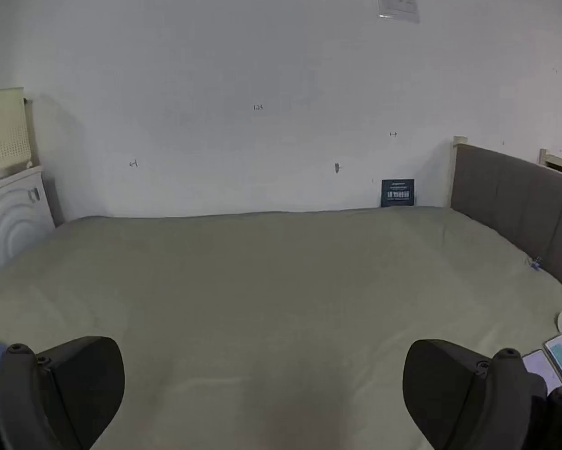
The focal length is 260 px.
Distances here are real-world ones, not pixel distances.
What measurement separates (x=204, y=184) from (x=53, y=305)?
32.13 inches

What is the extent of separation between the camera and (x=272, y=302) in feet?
1.91

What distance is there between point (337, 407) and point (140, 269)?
655mm

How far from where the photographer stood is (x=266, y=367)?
417mm

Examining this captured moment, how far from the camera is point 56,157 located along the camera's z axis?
108.2 cm

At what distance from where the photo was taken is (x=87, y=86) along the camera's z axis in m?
0.95

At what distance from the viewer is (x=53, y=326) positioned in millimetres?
438

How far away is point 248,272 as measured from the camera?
701 millimetres

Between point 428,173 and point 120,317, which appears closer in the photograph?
point 120,317

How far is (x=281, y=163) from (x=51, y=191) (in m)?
1.42

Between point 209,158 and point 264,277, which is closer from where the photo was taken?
point 264,277

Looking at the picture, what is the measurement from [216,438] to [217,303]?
0.32 m

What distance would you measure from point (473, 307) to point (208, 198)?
1101 millimetres

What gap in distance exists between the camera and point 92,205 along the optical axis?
1.19 m

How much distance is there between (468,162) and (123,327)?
1355 millimetres

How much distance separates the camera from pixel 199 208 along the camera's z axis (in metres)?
1.20

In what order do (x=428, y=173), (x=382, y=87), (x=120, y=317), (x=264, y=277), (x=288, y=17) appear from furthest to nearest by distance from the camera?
(x=428, y=173)
(x=382, y=87)
(x=288, y=17)
(x=264, y=277)
(x=120, y=317)

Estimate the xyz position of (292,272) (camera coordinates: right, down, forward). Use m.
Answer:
(0.031, 0.129, 0.695)

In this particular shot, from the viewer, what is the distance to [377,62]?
95.0cm

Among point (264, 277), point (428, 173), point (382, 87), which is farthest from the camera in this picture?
point (428, 173)

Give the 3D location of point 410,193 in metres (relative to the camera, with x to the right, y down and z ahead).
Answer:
(0.637, -0.151, 1.170)

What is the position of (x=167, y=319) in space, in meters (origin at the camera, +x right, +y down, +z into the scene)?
(-0.252, 0.215, 0.518)
